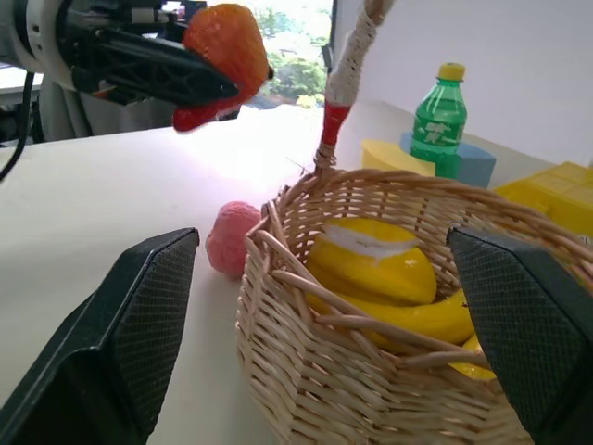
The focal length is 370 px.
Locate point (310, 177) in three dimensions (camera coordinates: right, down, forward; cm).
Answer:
(1.4, -3.2, 26.2)

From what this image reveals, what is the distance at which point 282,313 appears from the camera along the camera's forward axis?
16.2 centimetres

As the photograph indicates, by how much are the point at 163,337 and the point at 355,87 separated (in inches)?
7.51

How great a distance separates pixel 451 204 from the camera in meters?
0.273

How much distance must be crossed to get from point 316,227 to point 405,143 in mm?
293

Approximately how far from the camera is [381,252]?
0.255 metres

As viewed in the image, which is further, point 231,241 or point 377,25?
point 231,241

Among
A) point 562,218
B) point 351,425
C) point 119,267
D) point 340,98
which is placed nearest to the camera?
point 119,267

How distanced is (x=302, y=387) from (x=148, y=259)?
0.116 meters

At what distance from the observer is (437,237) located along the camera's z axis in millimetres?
286

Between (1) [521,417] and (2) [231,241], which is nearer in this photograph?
(1) [521,417]

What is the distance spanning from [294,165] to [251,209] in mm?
253

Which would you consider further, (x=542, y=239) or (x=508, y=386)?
(x=542, y=239)

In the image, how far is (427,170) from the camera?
43.0 centimetres

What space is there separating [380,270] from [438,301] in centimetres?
6.2

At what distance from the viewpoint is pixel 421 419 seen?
0.451 ft

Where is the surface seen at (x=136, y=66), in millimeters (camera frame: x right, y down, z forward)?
(-82, -83, 193)

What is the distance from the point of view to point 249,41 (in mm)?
193

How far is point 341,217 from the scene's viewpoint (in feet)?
0.927

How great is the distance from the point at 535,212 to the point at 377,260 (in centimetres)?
10.2

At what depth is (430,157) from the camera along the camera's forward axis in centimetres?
44.9

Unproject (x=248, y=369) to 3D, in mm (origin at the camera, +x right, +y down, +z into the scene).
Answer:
(-23, 80, 199)

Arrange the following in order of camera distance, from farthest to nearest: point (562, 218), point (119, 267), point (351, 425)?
point (562, 218) → point (351, 425) → point (119, 267)
